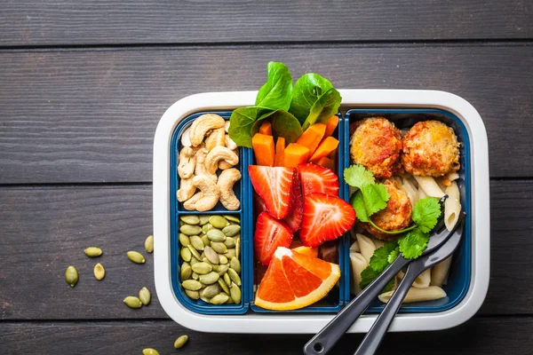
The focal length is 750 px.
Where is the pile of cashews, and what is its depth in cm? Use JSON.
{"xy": [206, 165], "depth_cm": 49.0}
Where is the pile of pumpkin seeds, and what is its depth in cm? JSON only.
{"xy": [210, 257], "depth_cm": 49.8}
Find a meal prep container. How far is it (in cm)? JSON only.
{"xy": [324, 311], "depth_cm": 48.6}
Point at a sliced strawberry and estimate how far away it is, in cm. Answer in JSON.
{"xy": [295, 206], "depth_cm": 49.0}
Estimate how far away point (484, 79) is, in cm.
54.5
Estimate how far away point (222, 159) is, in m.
0.491
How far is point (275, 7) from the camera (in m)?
0.545
